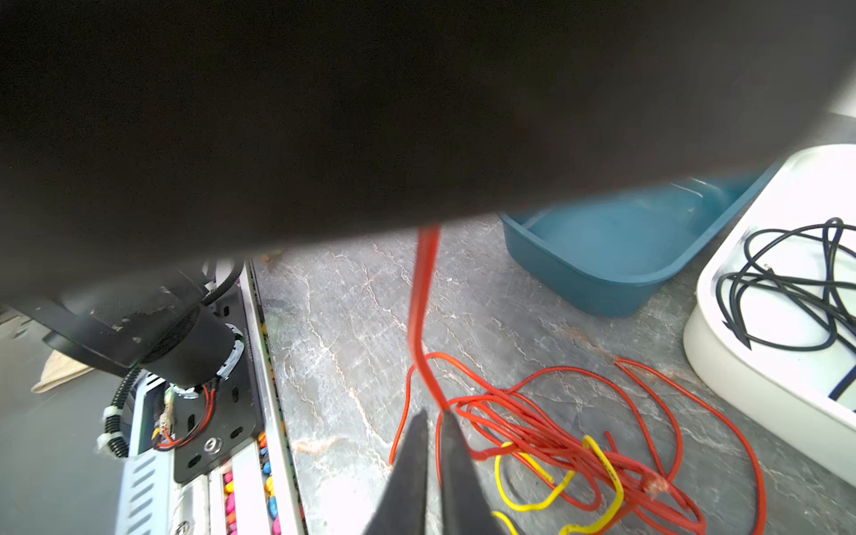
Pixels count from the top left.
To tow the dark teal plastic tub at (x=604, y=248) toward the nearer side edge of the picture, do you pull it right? yes
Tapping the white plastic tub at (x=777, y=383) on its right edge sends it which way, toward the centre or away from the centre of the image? toward the centre
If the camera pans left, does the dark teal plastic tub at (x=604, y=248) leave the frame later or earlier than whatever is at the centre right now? earlier
